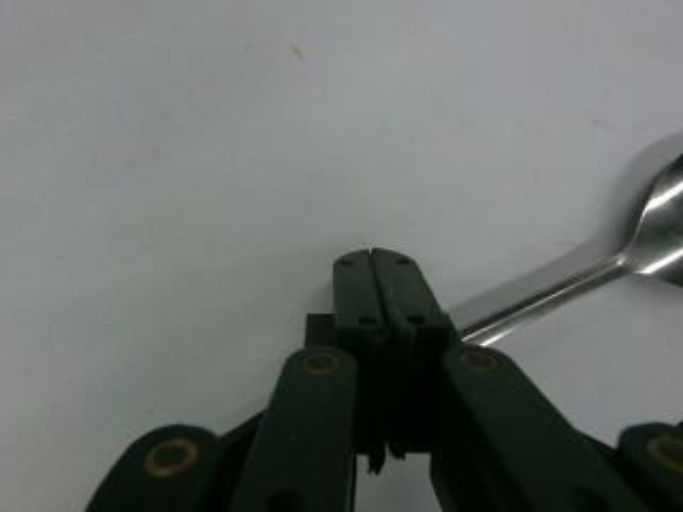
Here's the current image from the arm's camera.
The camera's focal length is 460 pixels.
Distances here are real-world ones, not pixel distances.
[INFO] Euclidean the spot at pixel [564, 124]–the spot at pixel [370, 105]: 5 centimetres.
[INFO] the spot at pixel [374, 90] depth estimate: 11 centimetres.
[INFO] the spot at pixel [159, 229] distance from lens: 11 centimetres.
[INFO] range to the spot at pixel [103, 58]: 11 centimetres.
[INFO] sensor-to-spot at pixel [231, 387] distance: 11 centimetres.
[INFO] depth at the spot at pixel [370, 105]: 11 centimetres.
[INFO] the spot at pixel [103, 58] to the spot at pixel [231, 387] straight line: 8 centimetres.
